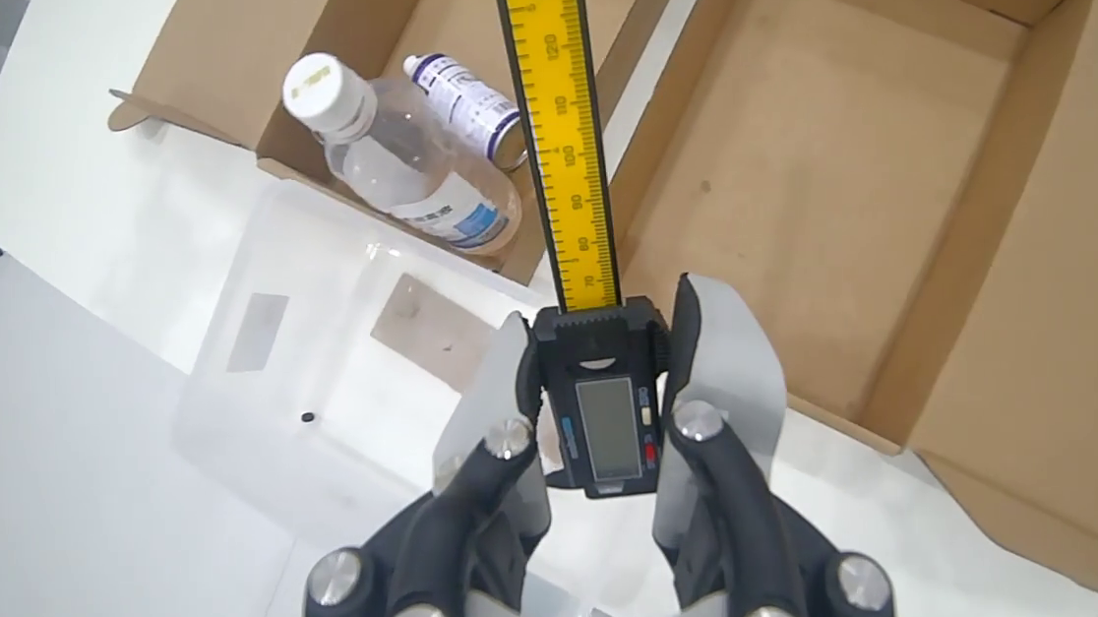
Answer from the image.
The grey display at 603,401 is roughly 0.5 in across.
The grey display at 603,401 sits 4.9 in from the camera.
The small labelled container at 481,116 sits 12.8 in from the camera.
In the real scene, the grey display at 603,401 and the small labelled container at 481,116 are separated by 10.8 in, point to point.
